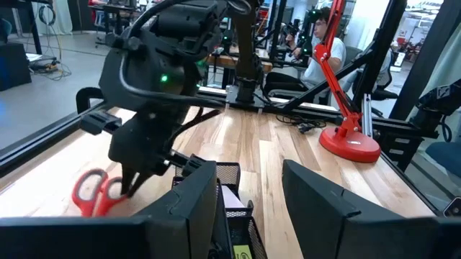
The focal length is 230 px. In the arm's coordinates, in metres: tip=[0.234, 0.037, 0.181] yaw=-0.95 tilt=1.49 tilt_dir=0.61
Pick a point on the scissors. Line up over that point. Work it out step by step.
Scissors: at (85, 203)
Spot straight below the gripper: below the image
Offset right in the image ≈ -0.196 m
Offset up in the image ≈ 0.165 m
Image right, in the arm's axes = (cos(yaw), sin(yaw)) = (cos(-0.95), sin(-0.95)) = (0.582, -0.813)
Image up, in the arm's axes = (-sin(yaw), cos(yaw)) = (0.813, 0.582)
Move = offset right · image right + offset up · image up = -0.196 · (0.582, -0.813) + 0.165 · (0.813, 0.582) = (0.020, 0.255) m
New position = tip + move = (0.234, 0.037) + (0.020, 0.255) = (0.254, 0.292) m
Distance to move = √(0.020² + 0.255²) = 0.256 m
Lined up before the move (within 0.02 m)? 0.256 ≥ 0.02, so no
